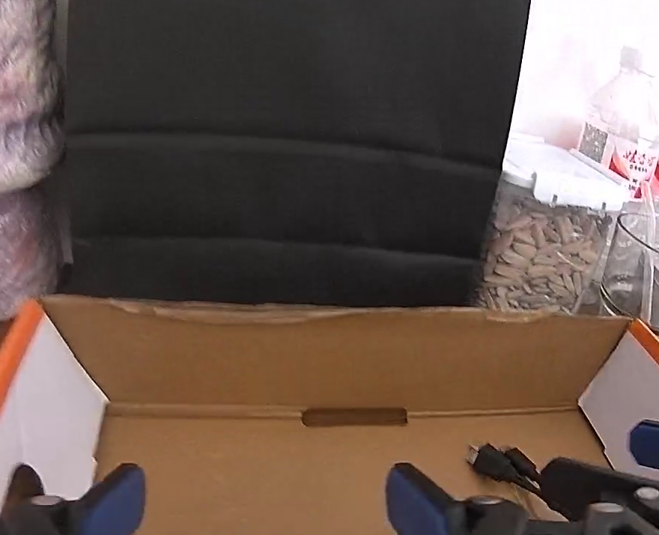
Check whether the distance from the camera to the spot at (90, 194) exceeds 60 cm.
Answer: No.
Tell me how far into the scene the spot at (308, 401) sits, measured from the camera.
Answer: Maybe 28.8 cm.
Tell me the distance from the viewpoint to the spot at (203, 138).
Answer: Roughly 30.1 cm.
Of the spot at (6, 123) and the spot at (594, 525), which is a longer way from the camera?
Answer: The spot at (6, 123) lies farther out.
